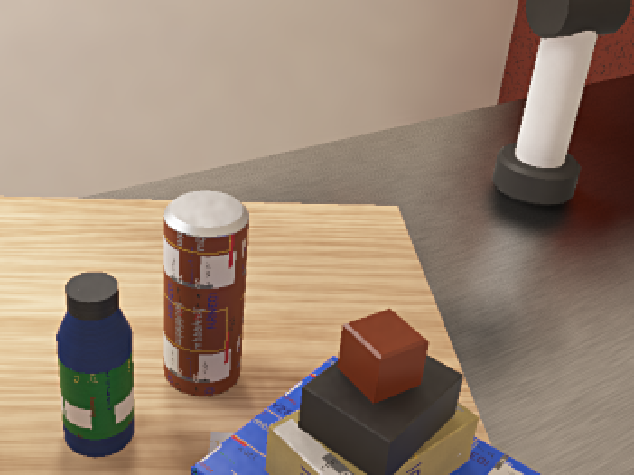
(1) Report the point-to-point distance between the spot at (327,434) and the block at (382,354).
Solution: Straight line: 5.2 cm.
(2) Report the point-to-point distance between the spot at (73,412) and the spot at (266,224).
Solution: Straight line: 30.9 cm.
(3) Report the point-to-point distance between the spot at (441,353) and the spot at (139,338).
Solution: Straight line: 22.2 cm.
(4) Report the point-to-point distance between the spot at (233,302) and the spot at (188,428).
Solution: Straight line: 8.7 cm.
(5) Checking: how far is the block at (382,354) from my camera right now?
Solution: Depth: 38.1 cm.
